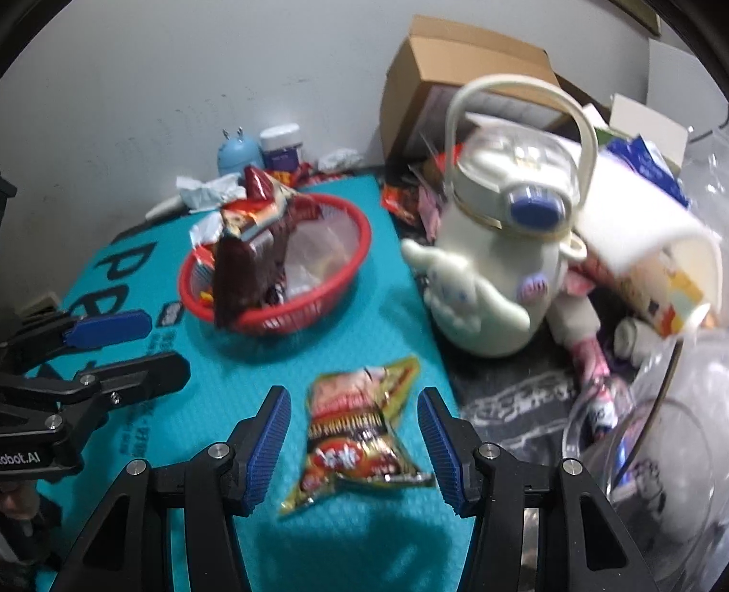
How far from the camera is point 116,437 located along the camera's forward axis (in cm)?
17.6

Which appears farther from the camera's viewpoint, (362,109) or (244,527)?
(362,109)

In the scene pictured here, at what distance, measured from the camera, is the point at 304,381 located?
0.701ft

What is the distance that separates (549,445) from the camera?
166 millimetres

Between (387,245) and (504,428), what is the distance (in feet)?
0.70

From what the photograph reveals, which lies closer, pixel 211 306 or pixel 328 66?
pixel 211 306

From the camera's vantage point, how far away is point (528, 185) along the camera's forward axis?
12.0 cm

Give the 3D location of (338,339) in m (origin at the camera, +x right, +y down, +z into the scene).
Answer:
(-0.021, 0.035, 0.236)

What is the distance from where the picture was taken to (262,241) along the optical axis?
7.38 inches

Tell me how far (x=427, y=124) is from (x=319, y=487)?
0.42 m

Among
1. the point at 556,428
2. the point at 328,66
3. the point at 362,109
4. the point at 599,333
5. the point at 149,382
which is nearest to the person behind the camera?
the point at 149,382

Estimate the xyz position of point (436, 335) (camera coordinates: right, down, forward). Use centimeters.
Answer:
(5.9, 3.2, 23.6)

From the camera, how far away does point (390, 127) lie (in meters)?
0.42

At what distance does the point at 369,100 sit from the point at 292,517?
0.58m

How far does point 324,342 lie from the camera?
0.24m

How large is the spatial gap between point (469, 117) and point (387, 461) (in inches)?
14.22

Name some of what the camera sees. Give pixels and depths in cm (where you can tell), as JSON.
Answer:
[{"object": "round red plastic basket", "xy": [313, 314]}, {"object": "teal mat", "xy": [399, 554], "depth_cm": 12.1}]

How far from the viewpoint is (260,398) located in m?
0.21
